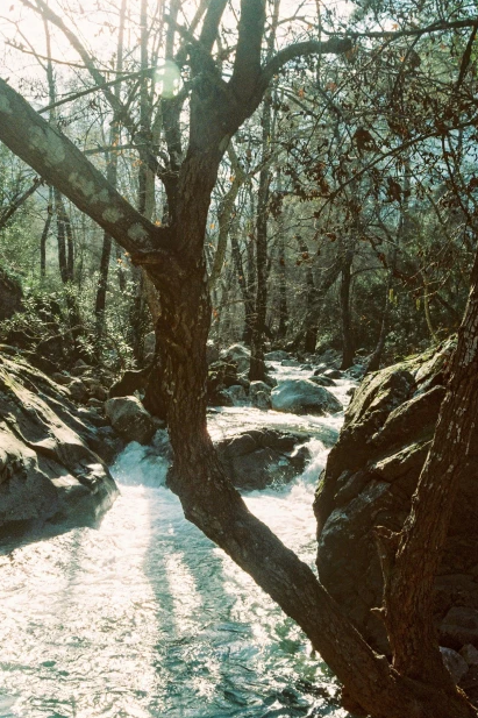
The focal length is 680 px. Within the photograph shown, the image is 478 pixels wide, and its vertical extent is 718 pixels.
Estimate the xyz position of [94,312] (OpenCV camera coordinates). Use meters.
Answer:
(-4.19, -1.35, 19.59)

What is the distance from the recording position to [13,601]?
6693 mm

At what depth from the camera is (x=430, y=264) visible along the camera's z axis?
4724mm

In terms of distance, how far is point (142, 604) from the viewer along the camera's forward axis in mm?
6903

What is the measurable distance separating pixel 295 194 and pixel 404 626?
9.42 feet

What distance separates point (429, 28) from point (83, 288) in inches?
798

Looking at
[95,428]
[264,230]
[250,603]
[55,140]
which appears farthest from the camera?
[264,230]

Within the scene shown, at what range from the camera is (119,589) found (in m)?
7.26

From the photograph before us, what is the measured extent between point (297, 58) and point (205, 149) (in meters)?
1.07

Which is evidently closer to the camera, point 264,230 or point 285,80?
point 285,80

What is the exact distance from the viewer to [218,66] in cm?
399

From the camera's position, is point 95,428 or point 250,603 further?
point 95,428

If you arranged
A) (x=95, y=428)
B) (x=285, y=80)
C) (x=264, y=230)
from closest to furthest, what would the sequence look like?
(x=285, y=80) < (x=95, y=428) < (x=264, y=230)

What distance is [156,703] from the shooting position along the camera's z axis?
5.11 m

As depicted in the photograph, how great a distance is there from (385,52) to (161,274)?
2.15 meters

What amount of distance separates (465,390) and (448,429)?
25 centimetres

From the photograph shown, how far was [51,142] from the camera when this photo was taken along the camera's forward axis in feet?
11.4

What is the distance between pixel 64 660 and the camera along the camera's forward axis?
18.5ft

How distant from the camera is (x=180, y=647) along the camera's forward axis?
19.8 ft

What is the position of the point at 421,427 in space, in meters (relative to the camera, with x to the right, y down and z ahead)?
(1.79, 0.67, 6.69)

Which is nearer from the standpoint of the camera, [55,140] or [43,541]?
[55,140]

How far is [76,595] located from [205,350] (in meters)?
4.24

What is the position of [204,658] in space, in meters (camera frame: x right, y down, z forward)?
(-0.30, 2.59, 5.86)
